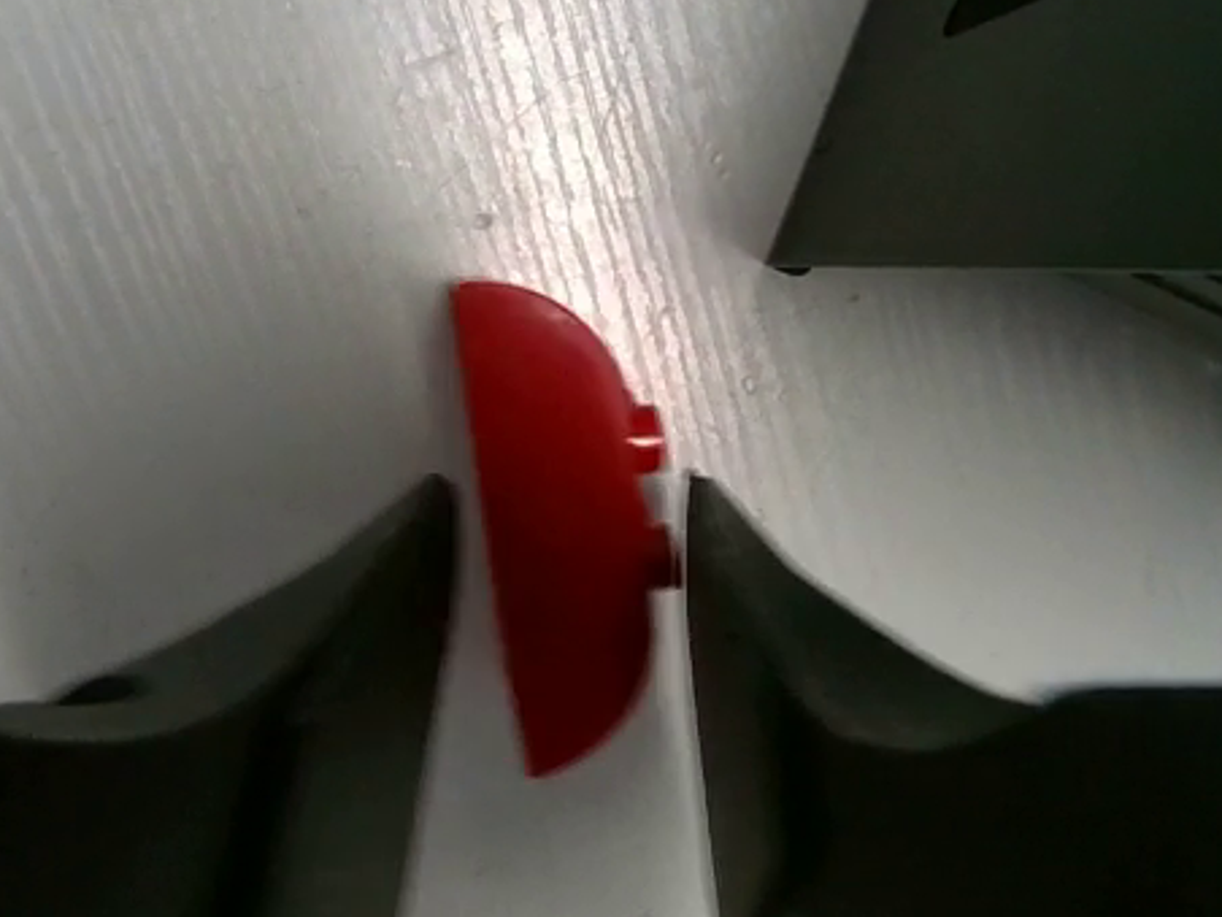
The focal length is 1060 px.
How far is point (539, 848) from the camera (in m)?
0.168
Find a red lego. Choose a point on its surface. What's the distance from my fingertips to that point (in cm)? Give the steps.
Where the fingertips would meet: at (566, 501), depth: about 14.9 cm
Red lego: at (552, 531), depth: about 15.1 cm
Forward = object depth - fingertip depth = 15.1 - 14.9 = 0.2 cm
Right of the fingertips: about -0.2 cm
Down from the fingertips: about 0.4 cm
Straight-line distance = sqrt(forward^2 + right^2 + down^2) = sqrt(0.2^2 + (-0.2)^2 + 0.4^2) = 0.5 cm
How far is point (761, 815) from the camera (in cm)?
7.1
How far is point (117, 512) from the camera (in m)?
0.151
